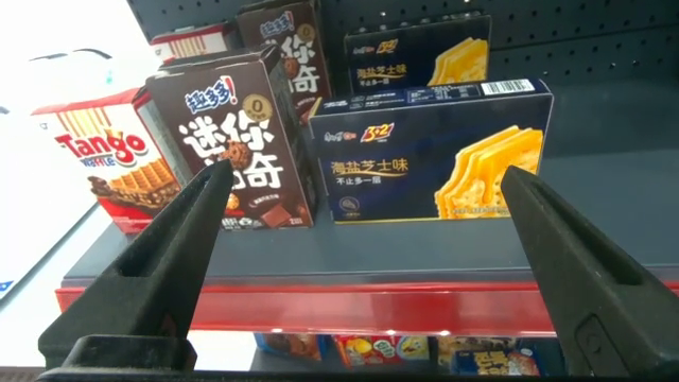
The distance from the camera to point (285, 186) is 10.9 inches.
Point (522, 113) sits 8.8 inches from the camera.
Point (416, 272) appears at a camera distance of 9.8 inches.
Relative to the camera, point (152, 141) sits at a depth of 10.4 inches.
Measured in 3D, the distance from point (521, 61) to point (152, 141) is 16.4 inches.
Of point (610, 322) and point (640, 70), the more distant from the viewpoint is point (640, 70).
Measured point to point, point (640, 70) and point (610, 322) are 19.1 inches apart.
By my estimate, point (521, 61) is 16.7 inches from the camera.
